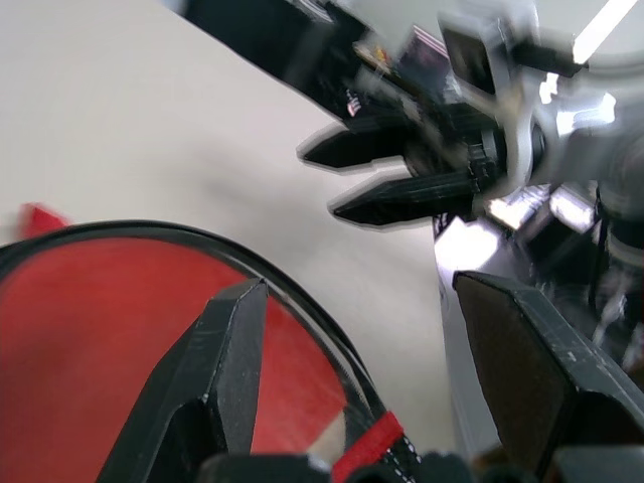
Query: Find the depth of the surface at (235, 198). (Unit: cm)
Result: Around 30.1 cm.
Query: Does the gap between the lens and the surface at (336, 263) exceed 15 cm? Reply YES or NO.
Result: YES.
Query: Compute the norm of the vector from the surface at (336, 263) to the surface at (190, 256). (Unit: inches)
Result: I get 5.3 in.
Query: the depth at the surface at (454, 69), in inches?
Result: Somewhere near 8.8 in.
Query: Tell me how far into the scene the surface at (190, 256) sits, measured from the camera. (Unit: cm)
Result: 20.3 cm.
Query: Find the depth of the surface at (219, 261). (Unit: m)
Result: Around 0.212 m.
